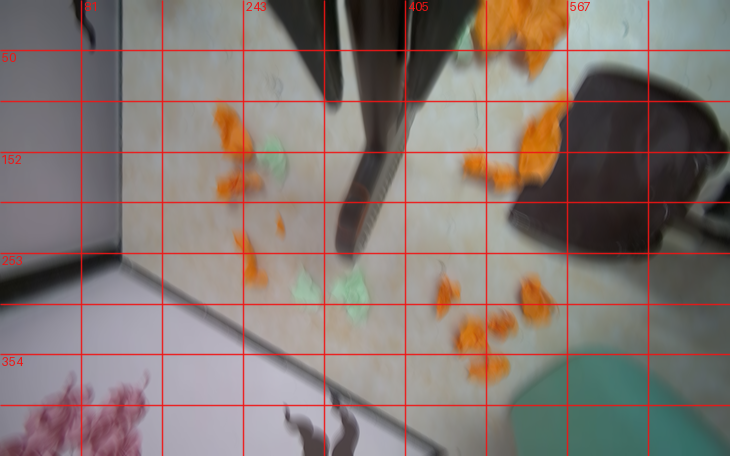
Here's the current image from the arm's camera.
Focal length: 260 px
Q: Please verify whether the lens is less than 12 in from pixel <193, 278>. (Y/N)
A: N.
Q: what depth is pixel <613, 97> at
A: 10.3 in.
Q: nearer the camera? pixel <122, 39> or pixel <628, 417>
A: Pixel <628, 417>.
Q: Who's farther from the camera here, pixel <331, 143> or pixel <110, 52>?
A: Pixel <110, 52>.
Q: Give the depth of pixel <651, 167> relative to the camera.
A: 10.6 in.
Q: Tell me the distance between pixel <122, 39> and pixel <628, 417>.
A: 30.3 in.
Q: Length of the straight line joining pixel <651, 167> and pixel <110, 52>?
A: 30.9 in.
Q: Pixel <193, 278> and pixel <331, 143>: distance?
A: 14.6 in.
